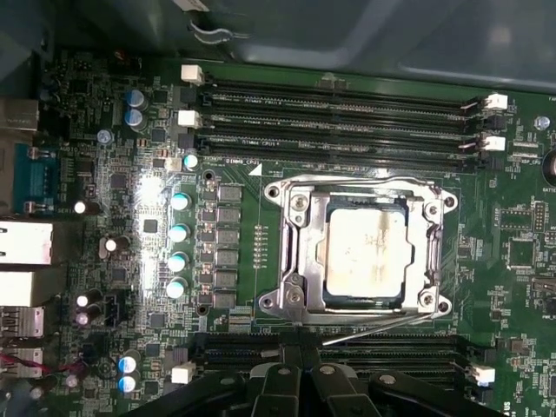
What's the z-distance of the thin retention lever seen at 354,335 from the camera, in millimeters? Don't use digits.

One hundred eighty millimetres.

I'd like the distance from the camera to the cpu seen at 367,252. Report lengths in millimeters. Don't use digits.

One hundred seventy-four millimetres.

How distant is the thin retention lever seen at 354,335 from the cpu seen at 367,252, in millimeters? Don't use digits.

Forty-five millimetres.

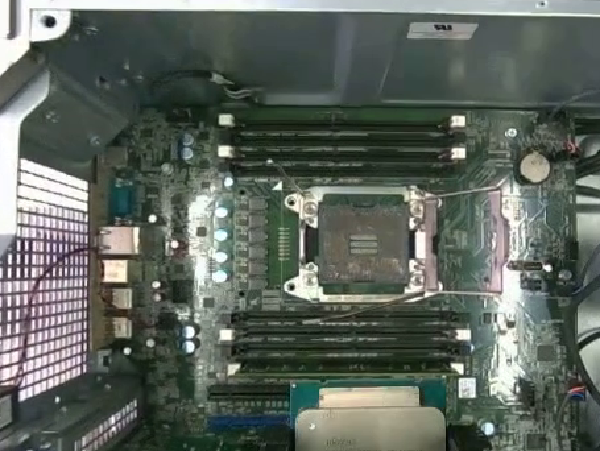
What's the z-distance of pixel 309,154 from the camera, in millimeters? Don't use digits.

Three hundred forty-nine millimetres.

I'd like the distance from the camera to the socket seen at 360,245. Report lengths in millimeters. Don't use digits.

Three hundred forty-one millimetres.

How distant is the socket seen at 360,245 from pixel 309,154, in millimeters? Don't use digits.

Sixty-nine millimetres.

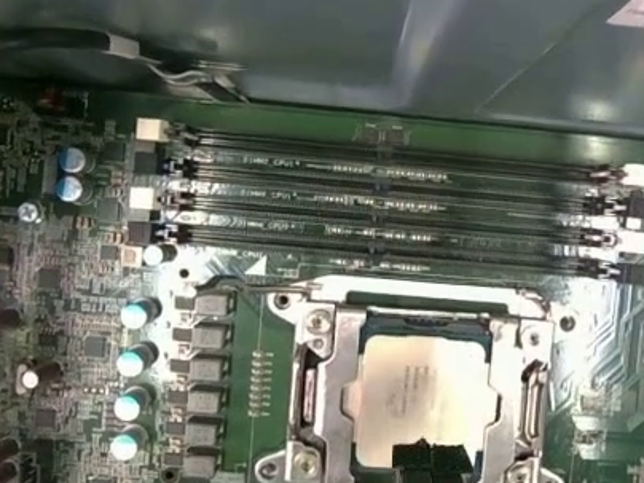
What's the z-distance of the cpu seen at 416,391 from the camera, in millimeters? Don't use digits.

Two hundred three millimetres.

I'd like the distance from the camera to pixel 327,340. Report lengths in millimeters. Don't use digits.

Two hundred eight millimetres.

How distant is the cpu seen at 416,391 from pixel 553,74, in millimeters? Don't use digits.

One hundred ten millimetres.

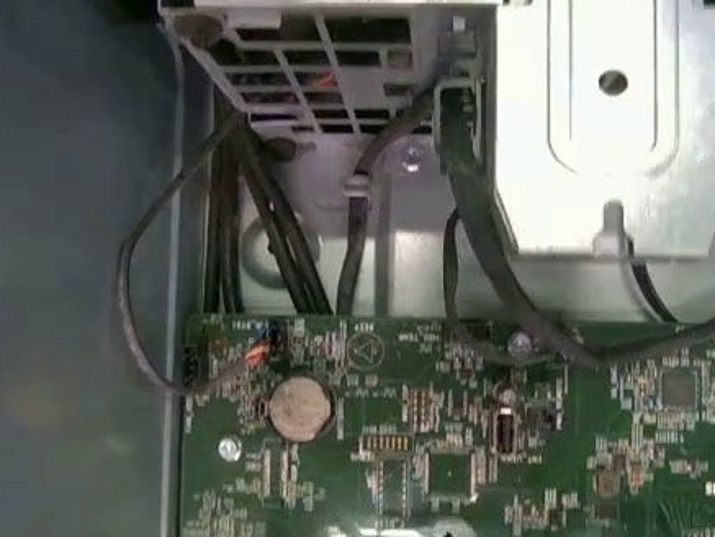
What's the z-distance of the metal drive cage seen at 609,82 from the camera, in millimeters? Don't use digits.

One hundred thirty-six millimetres.

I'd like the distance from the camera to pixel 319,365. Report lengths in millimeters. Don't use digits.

Two hundred eighteen millimetres.

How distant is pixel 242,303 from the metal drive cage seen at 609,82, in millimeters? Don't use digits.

One hundred fifty-one millimetres.

